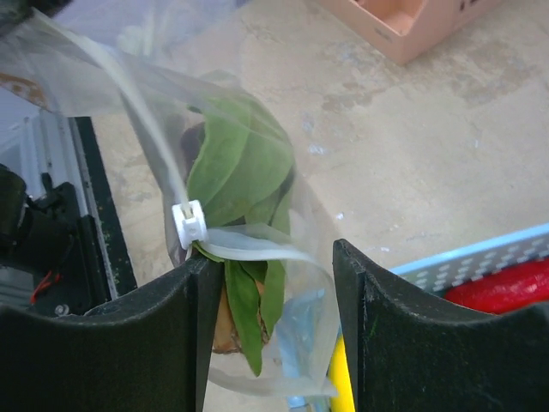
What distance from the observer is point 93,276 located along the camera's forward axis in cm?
38.6

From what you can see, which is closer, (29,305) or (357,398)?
(357,398)

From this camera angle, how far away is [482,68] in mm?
363

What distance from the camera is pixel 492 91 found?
13.70 inches

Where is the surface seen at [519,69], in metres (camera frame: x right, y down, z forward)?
(0.252, -0.149, 0.350)

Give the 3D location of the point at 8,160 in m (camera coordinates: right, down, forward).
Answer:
(-0.438, -0.080, 0.536)

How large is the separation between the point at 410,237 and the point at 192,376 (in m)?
0.257

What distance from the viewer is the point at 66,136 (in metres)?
0.523

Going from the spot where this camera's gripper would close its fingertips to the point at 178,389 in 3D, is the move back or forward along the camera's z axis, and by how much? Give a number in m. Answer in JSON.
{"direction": "back", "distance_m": 0.065}

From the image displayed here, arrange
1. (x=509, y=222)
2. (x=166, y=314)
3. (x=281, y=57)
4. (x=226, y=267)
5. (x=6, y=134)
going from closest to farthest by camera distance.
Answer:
(x=166, y=314) → (x=226, y=267) → (x=509, y=222) → (x=281, y=57) → (x=6, y=134)

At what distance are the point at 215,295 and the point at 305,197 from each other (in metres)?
0.230

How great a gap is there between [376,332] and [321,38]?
18.09 inches

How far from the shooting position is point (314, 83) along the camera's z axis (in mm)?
424

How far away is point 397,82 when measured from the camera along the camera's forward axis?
387 mm

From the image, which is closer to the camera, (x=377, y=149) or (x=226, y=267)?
(x=226, y=267)

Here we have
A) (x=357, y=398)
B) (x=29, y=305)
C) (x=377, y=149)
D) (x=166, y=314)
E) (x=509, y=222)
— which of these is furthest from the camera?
(x=29, y=305)

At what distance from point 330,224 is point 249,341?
0.207 m

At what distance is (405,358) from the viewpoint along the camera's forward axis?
64mm

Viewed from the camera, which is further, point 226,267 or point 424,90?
point 424,90

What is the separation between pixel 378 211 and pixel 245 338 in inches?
8.73

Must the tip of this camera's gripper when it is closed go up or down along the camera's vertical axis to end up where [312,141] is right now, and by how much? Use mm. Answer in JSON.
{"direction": "up", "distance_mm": 95}

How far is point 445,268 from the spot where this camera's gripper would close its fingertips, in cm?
13.7

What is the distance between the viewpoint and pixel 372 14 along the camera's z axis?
1.370 ft

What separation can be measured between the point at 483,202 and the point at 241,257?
0.265m

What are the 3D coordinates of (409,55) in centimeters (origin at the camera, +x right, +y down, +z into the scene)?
(15.0, -17.9, 38.6)

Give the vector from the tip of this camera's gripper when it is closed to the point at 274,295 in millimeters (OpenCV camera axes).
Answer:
(-2, 23, 4)

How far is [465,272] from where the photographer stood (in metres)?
0.239
